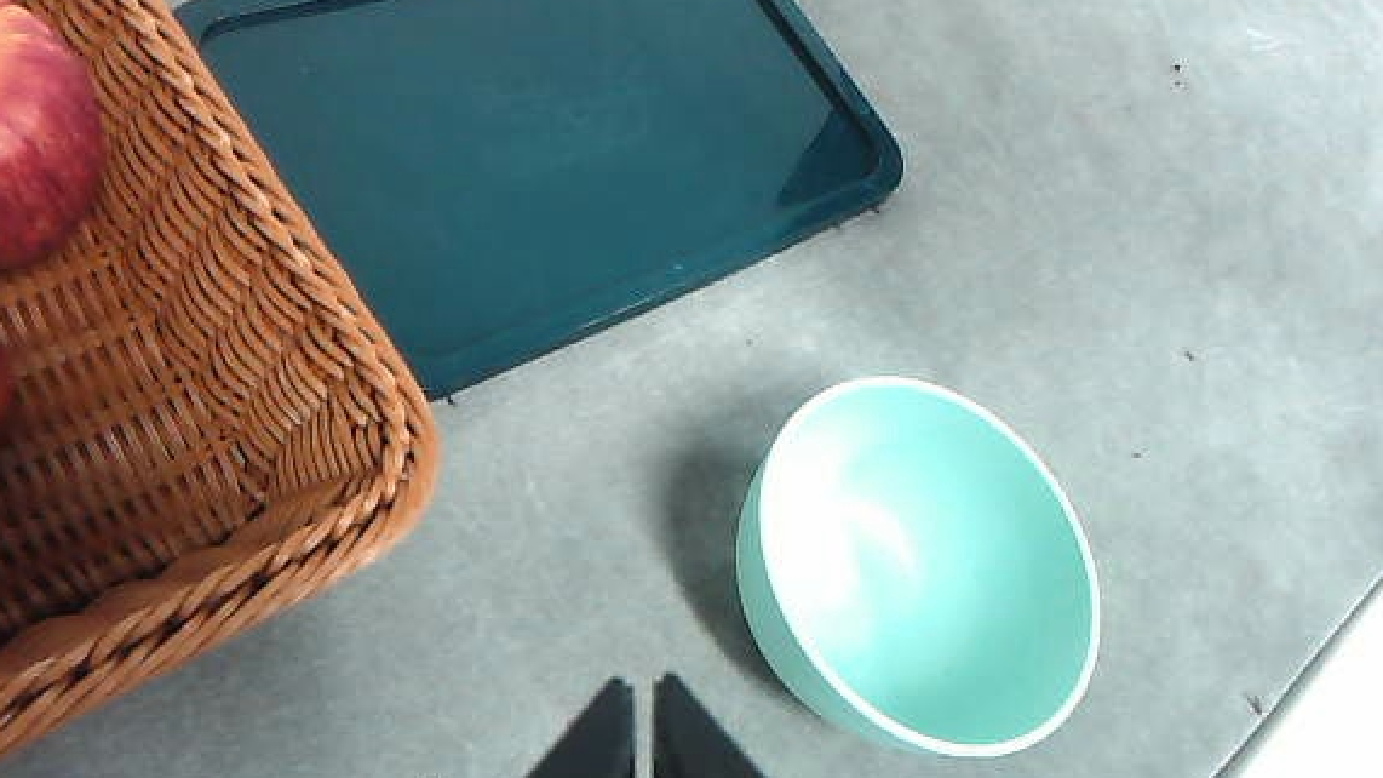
- In an unaltered print of this photo, which half, left or right, should you tell a friend to check for the part of the basket at pixel (226, 444)?
[A] right
[B] left
- [B] left
- In standard image coordinates, is the x value of the basket at pixel (226, 444) greater than half the image width?
[A] yes
[B] no
- [B] no
